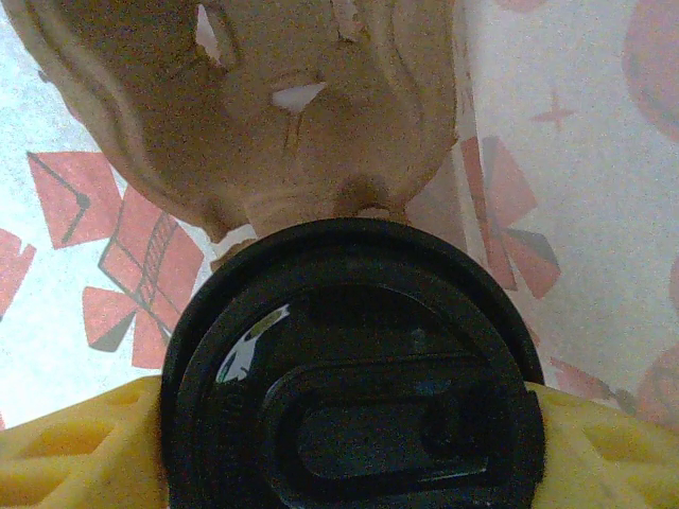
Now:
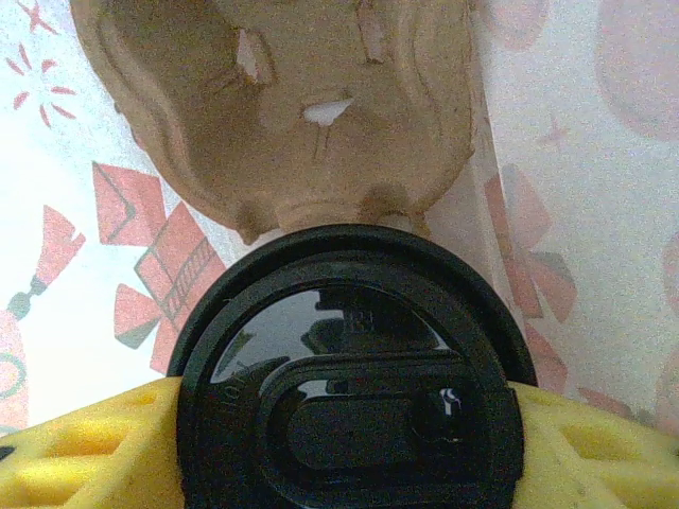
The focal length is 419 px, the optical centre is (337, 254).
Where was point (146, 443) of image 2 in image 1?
on the gripper
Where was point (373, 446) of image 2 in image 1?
moved
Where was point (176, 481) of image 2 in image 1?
on the gripper
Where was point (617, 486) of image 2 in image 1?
on the gripper
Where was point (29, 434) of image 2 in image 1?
on the gripper
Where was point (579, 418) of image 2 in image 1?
on the gripper
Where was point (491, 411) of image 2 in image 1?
on the gripper
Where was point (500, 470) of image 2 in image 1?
on the gripper
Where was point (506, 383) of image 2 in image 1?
on the gripper
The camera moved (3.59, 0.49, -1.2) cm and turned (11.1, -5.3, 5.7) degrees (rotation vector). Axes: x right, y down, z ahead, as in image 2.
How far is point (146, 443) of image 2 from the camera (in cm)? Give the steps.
Same point in image 1: it moves with the camera, so can't triangulate
Depth ≈ 7.0 cm
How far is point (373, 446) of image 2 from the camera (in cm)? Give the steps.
Same point in image 1: it moved, so can't triangulate
Depth ≈ 8.0 cm
